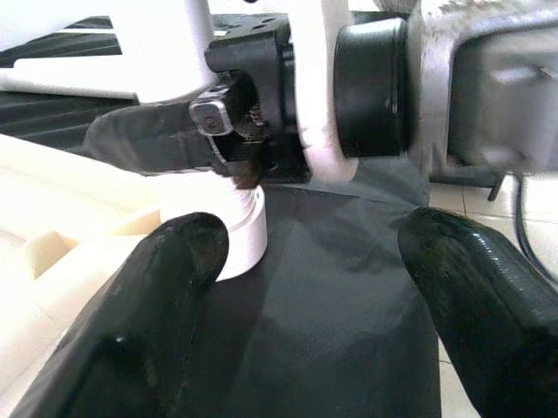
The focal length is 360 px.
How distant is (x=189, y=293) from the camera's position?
0.07 meters

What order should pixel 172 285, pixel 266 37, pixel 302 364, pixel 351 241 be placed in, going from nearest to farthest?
pixel 172 285, pixel 266 37, pixel 302 364, pixel 351 241

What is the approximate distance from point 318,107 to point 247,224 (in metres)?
0.10

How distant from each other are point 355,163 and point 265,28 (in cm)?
4.7

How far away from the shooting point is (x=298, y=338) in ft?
0.55

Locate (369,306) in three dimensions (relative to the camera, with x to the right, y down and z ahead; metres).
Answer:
(0.044, 0.050, 0.177)

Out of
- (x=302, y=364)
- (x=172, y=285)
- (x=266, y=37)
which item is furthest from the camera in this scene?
(x=302, y=364)

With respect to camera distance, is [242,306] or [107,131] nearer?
[107,131]

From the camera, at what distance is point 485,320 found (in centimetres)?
6.2

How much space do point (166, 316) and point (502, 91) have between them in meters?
0.09

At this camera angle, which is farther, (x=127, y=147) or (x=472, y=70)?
(x=127, y=147)

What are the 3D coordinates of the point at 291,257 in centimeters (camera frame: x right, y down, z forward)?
(0.6, 2.9, 20.7)

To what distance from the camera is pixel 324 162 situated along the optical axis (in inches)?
4.03

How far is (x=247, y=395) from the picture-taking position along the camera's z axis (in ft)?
0.48

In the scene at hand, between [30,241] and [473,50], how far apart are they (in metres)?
0.18

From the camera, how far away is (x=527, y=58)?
2.90 inches

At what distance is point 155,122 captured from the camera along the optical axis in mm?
113

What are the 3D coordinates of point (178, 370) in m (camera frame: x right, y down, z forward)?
(-0.020, 0.031, 0.068)

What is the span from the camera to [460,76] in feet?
0.26

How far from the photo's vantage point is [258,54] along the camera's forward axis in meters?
0.10

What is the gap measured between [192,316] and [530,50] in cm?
9.0

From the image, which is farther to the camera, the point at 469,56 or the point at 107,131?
the point at 107,131

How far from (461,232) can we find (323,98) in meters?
0.05
